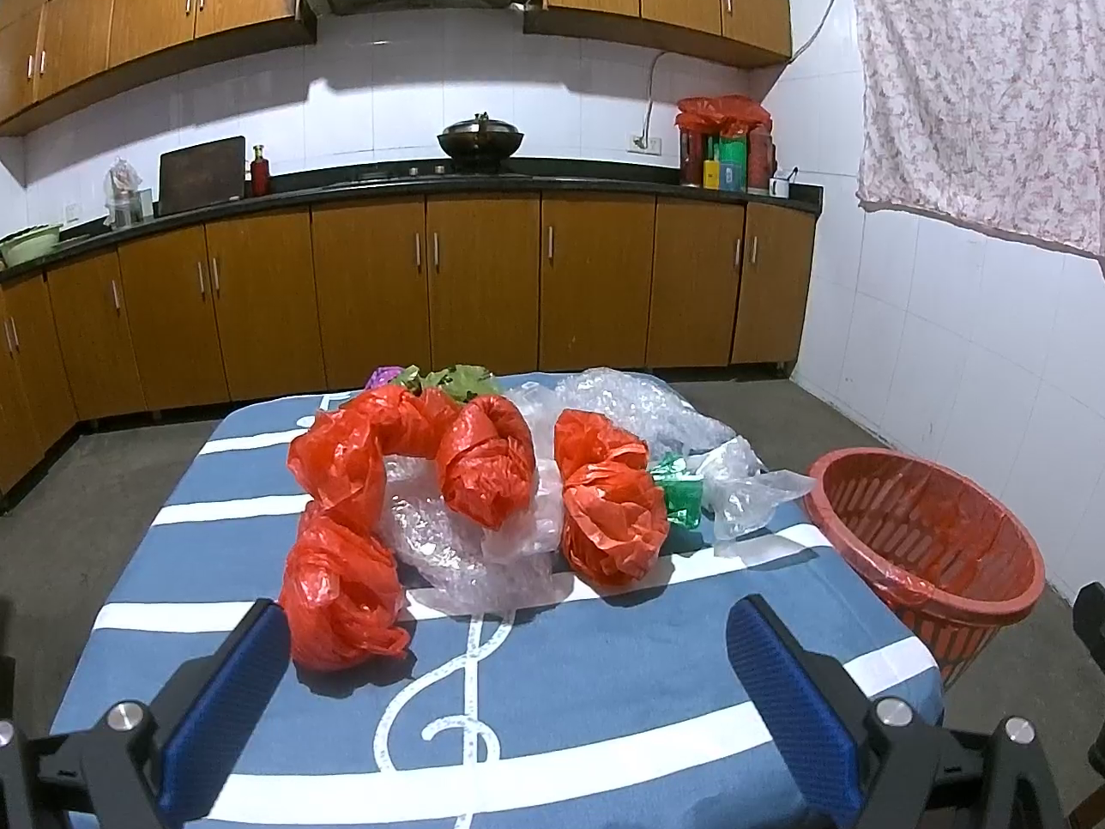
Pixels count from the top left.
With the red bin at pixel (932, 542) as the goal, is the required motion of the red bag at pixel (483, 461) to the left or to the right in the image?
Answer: right
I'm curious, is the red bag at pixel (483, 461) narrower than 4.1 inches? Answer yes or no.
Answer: yes
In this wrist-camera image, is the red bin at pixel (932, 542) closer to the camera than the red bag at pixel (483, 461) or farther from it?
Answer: farther
